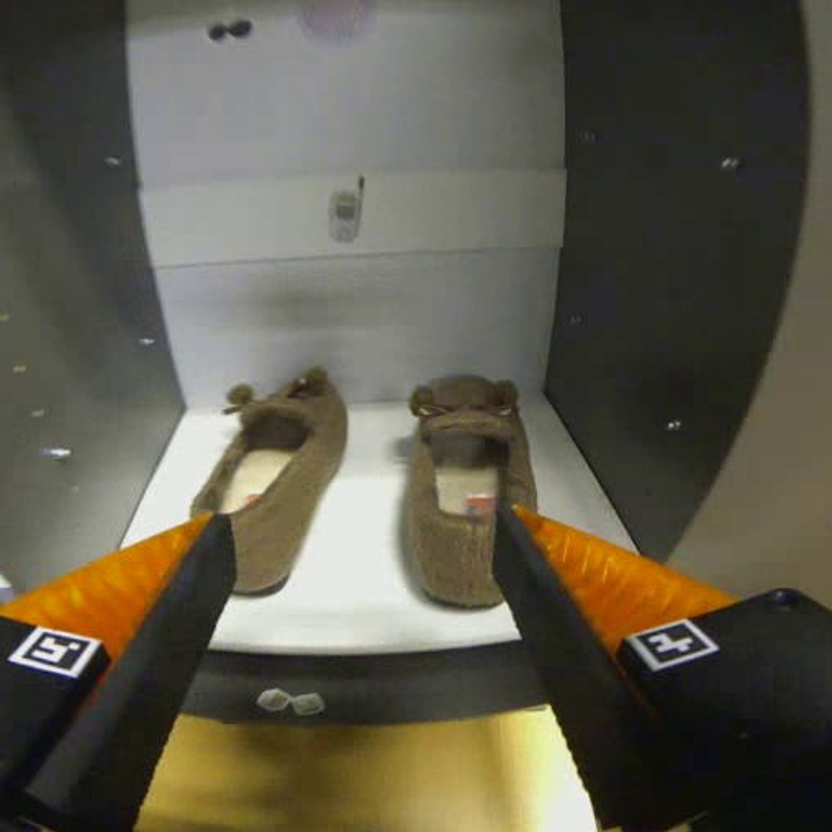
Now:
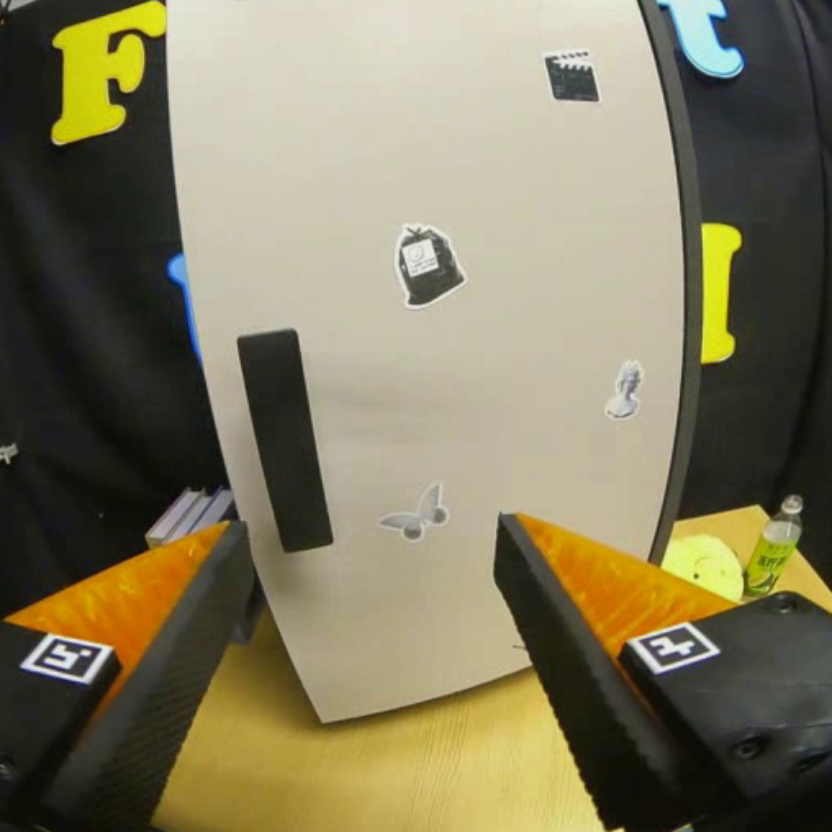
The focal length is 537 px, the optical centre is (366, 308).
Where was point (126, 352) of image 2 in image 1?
out of view
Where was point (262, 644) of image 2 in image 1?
hidden
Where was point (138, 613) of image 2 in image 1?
on the gripper
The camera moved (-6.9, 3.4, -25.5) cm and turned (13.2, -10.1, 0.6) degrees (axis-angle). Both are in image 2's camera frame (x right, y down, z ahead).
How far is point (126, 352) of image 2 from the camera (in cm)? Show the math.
In image 1: out of view, so can't triangulate
Depth ≈ 87.9 cm
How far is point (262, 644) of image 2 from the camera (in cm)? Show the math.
In image 1: hidden, so can't triangulate
Depth ≈ 58.8 cm
